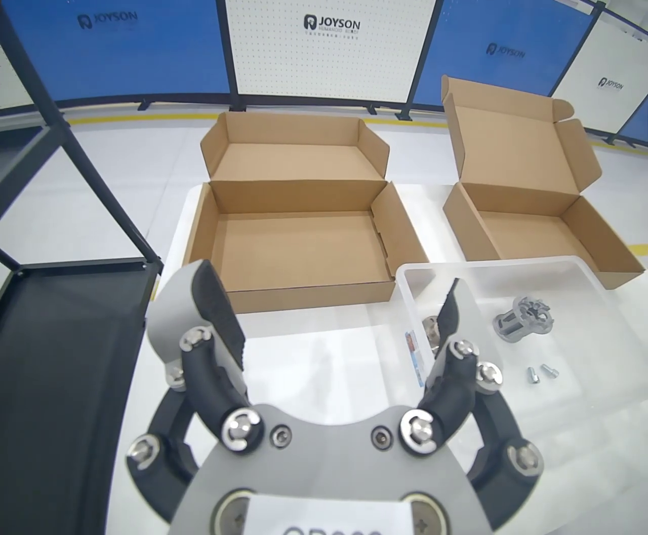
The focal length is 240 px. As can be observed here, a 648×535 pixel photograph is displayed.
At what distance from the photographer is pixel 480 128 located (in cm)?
48.7

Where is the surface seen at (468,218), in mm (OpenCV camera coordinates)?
(261, -91, 425)

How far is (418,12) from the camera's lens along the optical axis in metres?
1.33

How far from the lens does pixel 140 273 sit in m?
0.54

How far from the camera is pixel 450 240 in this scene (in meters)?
0.46

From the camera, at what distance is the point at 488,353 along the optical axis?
0.273 feet

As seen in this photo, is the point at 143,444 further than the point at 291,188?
No

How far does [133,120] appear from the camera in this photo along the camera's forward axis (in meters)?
1.57

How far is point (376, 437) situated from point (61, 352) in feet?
2.02

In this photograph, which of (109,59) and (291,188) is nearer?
(291,188)

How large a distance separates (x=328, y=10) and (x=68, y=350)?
6.194 ft

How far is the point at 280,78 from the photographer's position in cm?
149.7

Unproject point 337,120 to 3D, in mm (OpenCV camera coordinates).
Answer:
(38, -333, 535)

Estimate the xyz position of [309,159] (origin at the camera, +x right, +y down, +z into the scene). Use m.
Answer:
(-0.024, -0.225, 0.494)

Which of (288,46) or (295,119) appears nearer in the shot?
(295,119)

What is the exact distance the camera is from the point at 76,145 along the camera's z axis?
339 millimetres

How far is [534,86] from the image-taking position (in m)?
1.76

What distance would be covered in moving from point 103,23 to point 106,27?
22 millimetres

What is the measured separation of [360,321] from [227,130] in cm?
46.8

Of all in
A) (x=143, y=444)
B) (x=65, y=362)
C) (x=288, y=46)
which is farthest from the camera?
(x=288, y=46)

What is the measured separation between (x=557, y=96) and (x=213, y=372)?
9.741 feet

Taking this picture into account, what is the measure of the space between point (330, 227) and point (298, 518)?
416 millimetres

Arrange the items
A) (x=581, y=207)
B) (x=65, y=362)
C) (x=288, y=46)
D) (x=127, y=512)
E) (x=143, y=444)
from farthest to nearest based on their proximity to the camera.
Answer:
(x=288, y=46) > (x=581, y=207) > (x=65, y=362) > (x=127, y=512) > (x=143, y=444)
